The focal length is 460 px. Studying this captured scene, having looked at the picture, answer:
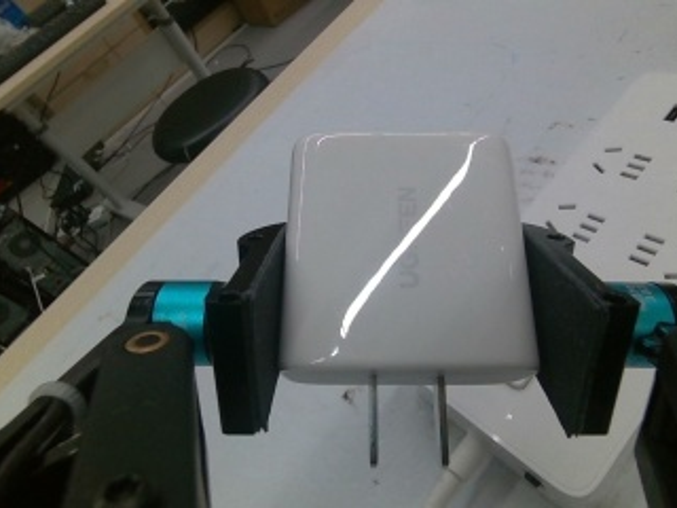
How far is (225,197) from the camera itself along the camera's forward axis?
38.5 cm

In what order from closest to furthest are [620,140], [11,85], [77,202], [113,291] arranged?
[620,140] < [113,291] < [11,85] < [77,202]

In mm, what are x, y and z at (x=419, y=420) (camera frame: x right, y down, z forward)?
(38, 77, 211)

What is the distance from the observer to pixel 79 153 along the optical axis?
158.4cm

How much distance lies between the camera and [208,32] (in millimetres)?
2371

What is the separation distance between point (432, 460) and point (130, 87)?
177.8 cm

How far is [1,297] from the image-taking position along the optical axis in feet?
4.034

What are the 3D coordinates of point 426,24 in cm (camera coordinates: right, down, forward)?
(8.3, -21.7, 42.9)

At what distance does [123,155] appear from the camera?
6.664 feet

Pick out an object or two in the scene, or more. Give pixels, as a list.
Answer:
- white charger [405,255]

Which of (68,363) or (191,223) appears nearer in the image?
(68,363)

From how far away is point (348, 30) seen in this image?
50.2 centimetres

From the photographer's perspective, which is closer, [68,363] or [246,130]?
[68,363]

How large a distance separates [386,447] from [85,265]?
60.55 inches

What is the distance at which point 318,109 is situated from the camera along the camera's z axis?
0.413 meters

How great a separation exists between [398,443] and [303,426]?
0.051 m

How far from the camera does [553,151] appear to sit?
0.900 ft

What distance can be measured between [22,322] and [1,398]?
3.726 feet
